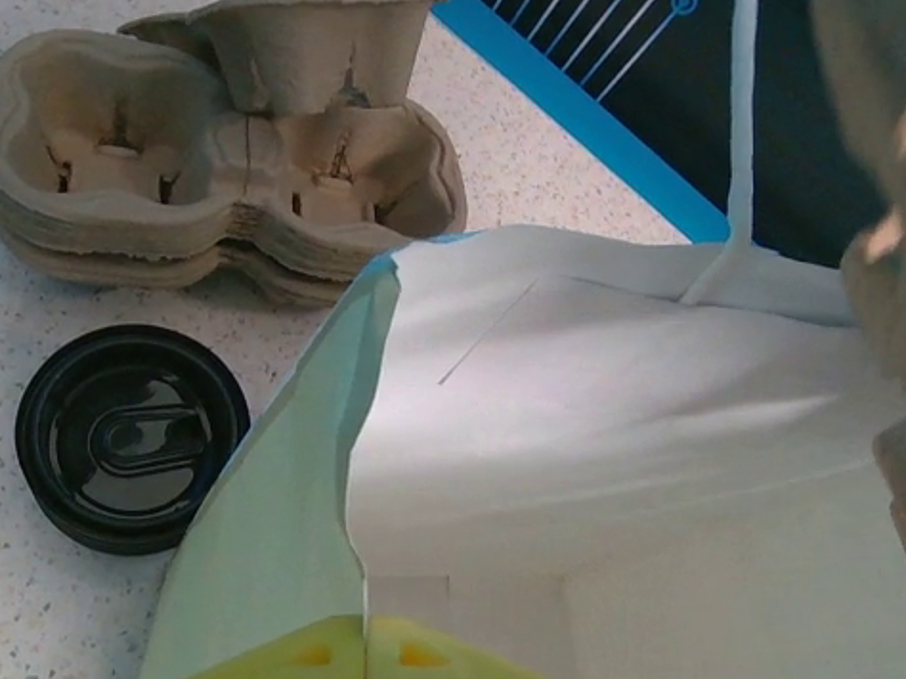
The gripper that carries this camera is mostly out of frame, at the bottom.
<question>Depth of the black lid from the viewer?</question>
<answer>31.3cm</answer>
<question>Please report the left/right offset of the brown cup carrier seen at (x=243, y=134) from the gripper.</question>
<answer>Left 5.6cm</answer>
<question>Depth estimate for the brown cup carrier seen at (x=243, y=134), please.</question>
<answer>32.9cm</answer>
